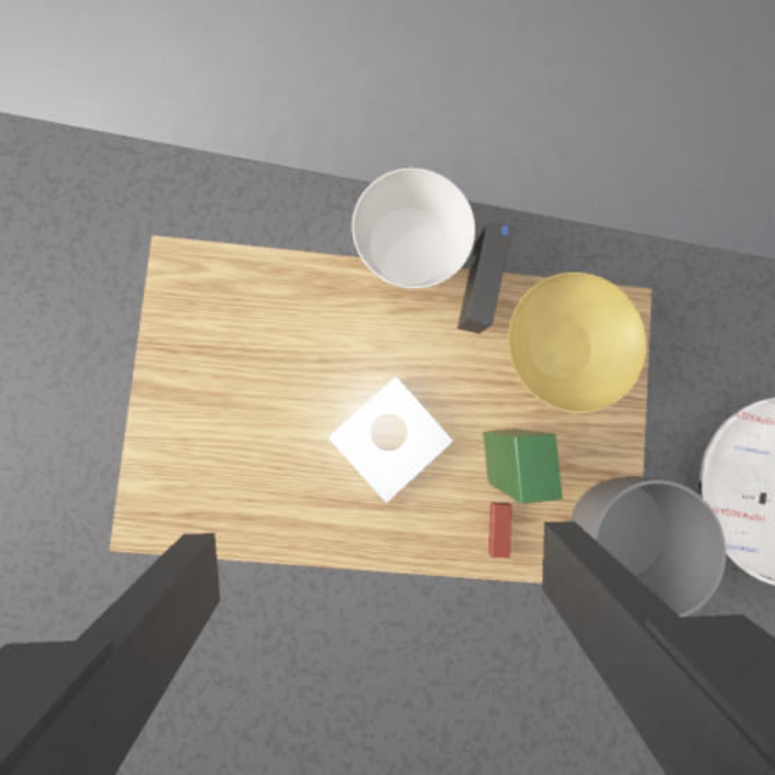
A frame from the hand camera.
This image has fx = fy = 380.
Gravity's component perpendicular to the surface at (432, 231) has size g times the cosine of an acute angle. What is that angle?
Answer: 0°
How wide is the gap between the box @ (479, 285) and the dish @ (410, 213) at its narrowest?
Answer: 10 mm
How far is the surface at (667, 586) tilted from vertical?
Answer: 10°
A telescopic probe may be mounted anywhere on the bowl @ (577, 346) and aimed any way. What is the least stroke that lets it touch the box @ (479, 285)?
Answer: 18 mm
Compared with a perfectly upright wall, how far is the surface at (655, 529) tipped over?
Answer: 90°
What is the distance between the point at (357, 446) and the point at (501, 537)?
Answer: 166 mm
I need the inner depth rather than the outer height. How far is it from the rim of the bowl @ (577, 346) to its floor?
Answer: 33 mm
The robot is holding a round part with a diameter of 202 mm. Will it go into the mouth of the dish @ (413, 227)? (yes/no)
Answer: no
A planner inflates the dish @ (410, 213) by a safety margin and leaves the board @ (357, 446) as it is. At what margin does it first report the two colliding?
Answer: 85 mm
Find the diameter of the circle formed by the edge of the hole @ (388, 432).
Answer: 37 mm
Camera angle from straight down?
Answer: 4°
